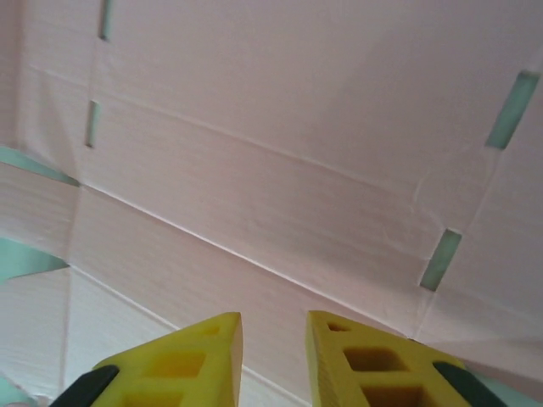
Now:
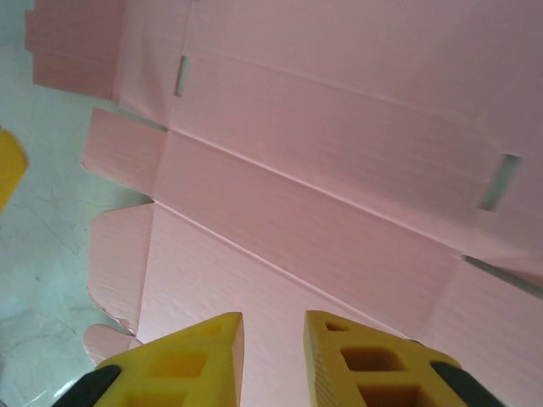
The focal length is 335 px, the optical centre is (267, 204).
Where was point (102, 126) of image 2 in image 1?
[6, 181]
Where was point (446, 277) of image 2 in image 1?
hidden
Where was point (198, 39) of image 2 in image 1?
[104, 84]
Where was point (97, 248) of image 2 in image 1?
[10, 321]
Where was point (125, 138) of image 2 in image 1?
[34, 194]
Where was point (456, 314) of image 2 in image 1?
hidden
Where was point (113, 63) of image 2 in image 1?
[13, 110]
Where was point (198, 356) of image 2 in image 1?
on the gripper
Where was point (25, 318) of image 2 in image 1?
out of view
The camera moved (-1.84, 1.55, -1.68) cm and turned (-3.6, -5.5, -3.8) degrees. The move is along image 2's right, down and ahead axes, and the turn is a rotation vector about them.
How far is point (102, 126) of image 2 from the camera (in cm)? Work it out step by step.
Same point in image 1: (6, 181)
Lens distortion: small
With the camera's turn undone = (6, 181) rotated by (3.6, 5.5, 3.8) degrees = (55, 147)
Parallax in x = 55 − 102 = -47 px
Pixels from centre = 55 − 267 = -212 px
Depth = (focal length × move right − pixels from centre × move ahead) / parallax = (335 × (-1.84) − (-212) × (-1.68)) / (-47) = (-616.4 − 356.16) / (-47) = -972.56 / (-47) = 20.7 cm
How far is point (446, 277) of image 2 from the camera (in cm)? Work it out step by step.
Same point in image 1: hidden, so can't triangulate
Depth by eye ≈ 12.6 cm
